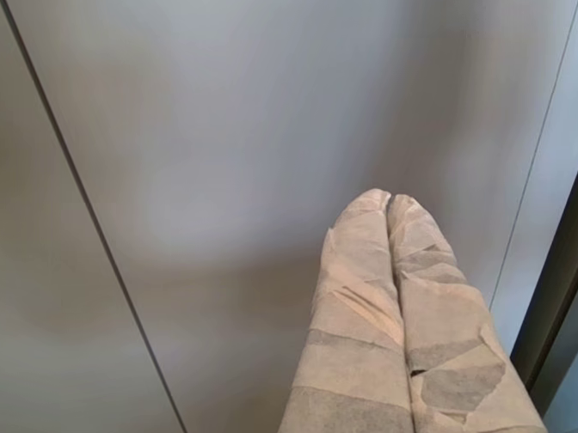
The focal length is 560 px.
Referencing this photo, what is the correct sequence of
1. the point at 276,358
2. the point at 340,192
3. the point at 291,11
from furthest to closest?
the point at 276,358 → the point at 340,192 → the point at 291,11

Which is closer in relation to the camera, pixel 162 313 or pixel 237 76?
pixel 237 76

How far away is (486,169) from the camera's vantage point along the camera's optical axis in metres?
0.596

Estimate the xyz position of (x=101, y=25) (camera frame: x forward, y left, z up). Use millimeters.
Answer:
(414, 132, 134)

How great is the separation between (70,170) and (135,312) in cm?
19.6

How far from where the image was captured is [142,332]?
64.4 centimetres

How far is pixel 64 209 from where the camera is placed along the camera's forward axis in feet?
1.669

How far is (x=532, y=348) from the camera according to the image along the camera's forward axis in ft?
2.873

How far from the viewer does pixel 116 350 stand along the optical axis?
0.652 meters

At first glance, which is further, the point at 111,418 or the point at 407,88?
the point at 111,418

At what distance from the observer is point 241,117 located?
1.606ft

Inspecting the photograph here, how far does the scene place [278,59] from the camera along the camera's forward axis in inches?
18.17

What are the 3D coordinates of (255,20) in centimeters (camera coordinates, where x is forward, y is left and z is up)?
(43.6, 2.6, 14.8)

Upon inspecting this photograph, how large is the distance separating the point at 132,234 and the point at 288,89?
20.5 cm

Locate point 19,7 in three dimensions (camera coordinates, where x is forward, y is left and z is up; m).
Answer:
(0.395, 0.178, 0.138)

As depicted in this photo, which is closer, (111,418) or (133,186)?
(133,186)

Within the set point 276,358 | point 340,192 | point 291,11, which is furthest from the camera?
point 276,358

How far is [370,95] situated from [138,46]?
0.196 meters

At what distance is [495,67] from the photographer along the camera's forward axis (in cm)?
50.9

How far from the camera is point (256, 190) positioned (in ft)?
1.790

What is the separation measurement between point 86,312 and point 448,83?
42.8 centimetres

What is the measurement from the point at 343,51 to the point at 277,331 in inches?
14.54

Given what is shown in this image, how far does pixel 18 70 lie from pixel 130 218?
16.1cm
